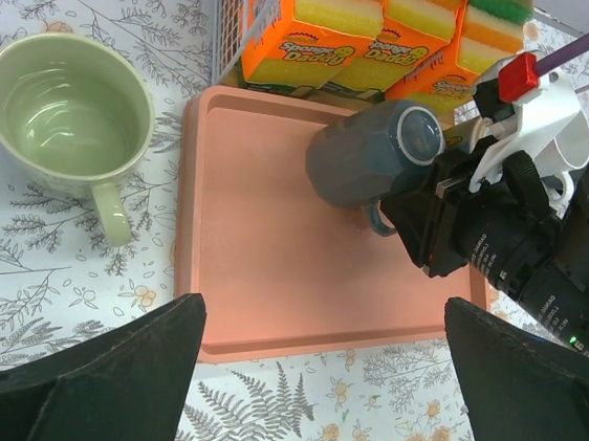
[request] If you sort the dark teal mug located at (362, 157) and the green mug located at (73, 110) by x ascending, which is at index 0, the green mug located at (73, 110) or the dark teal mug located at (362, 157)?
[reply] the green mug
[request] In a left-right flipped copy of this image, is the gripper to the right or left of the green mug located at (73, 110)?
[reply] left
